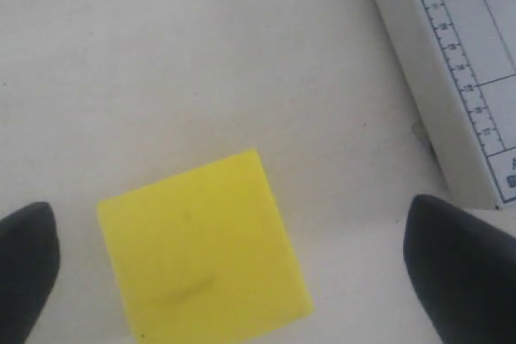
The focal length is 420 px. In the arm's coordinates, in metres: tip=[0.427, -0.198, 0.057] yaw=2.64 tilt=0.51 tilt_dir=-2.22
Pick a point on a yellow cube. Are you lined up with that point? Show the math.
Yellow cube: at (205, 264)
Going straight down, the gripper lands at: (218, 227)
Offset right in the picture ~ -0.004 m
Offset up in the picture ~ -0.013 m
Picture right, in the arm's axes = (cos(yaw), sin(yaw)) = (cos(2.64), sin(2.64)) = (-0.877, 0.481)
Picture up, in the arm's axes = (-sin(yaw), cos(yaw)) = (-0.481, -0.877)
Move = offset right * picture right + offset up * picture up = -0.004 * (-0.877, 0.481) + (-0.013) * (-0.481, -0.877) = (0.010, 0.009) m
New position = tip + move = (0.427, -0.198) + (0.010, 0.009) = (0.437, -0.189) m
Distance to move = sqrt(0.010**2 + 0.009**2) = 0.013 m
Lined up (within 0.02 m)? 0.013 < 0.02, so yes
